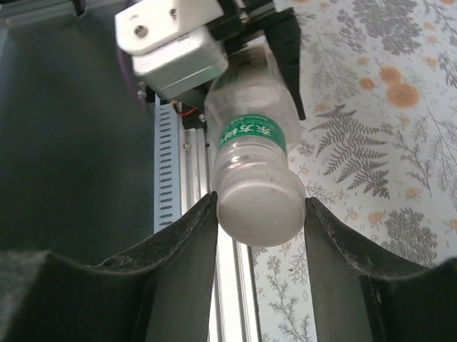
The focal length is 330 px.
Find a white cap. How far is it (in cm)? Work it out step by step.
Position in the image: (261, 195)
Opposite edges: (217, 204), (304, 204)
Size in pixels = 304 − 217 = 87 px
Physical size ≈ 3.7 cm
Distance from the camera = focal length × physical size ÷ size in pixels = 330 × 3.7 ÷ 87 = 14.0 cm
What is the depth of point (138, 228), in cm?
46.0
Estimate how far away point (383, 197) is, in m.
0.424
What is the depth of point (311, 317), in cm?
37.9
